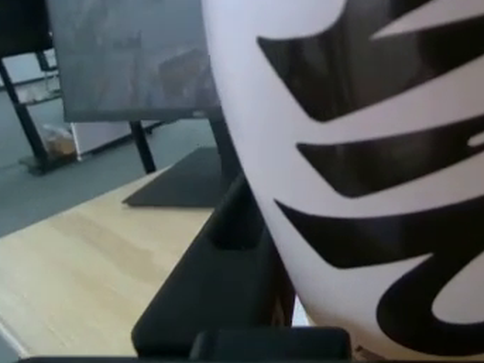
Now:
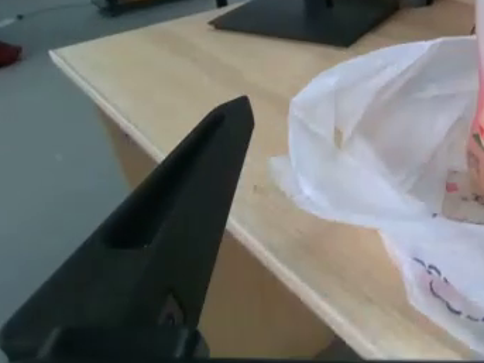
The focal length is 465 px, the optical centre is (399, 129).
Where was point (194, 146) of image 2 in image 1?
on the gripper
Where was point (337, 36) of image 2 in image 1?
hidden
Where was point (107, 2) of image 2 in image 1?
[37, 159]
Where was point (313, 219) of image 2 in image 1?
out of view
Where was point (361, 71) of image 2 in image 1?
hidden
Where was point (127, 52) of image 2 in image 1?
[32, 249]
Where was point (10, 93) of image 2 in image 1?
out of view
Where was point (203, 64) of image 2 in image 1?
[113, 251]
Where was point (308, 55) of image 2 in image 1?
hidden
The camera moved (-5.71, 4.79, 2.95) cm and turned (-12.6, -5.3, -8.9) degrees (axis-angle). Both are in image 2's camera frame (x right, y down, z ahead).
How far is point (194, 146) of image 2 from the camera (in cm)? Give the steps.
Match in image 1: it moves with the camera, so can't triangulate
Depth by eye ~ 9.7 cm
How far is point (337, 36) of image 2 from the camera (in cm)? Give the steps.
Match in image 1: hidden, so can't triangulate
Depth by eye ~ 58.9 cm
